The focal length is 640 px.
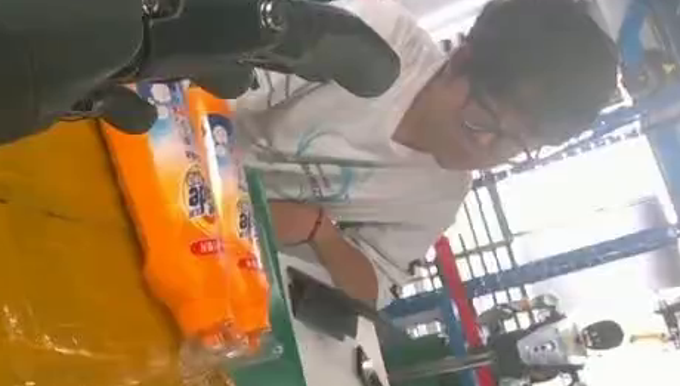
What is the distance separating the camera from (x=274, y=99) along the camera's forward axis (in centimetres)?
103.3

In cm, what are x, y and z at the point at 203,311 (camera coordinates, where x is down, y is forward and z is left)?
(9.9, 51.5, 11.5)

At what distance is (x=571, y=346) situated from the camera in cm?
283.0

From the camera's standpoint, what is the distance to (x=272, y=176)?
1055mm

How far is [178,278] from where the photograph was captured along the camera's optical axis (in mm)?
505

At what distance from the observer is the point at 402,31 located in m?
1.04

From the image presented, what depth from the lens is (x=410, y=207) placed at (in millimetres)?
1107

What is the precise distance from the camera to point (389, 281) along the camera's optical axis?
1171mm

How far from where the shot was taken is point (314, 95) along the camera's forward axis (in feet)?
3.37

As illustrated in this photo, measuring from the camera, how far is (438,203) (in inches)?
44.12

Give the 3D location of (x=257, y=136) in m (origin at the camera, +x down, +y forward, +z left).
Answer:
(-0.091, 1.041, 0.138)
